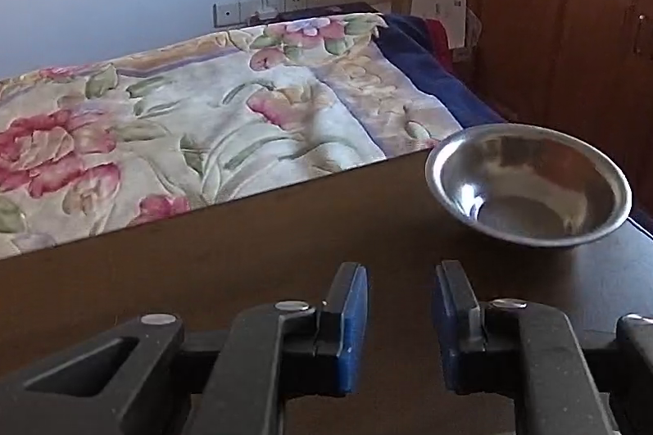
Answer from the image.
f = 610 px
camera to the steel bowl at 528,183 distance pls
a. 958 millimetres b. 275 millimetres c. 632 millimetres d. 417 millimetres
d.
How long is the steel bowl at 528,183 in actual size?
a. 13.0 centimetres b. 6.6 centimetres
a.
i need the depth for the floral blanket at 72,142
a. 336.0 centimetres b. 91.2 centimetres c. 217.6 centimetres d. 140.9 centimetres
b.
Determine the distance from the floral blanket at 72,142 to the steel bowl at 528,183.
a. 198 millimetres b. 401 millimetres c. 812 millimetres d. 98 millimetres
c.
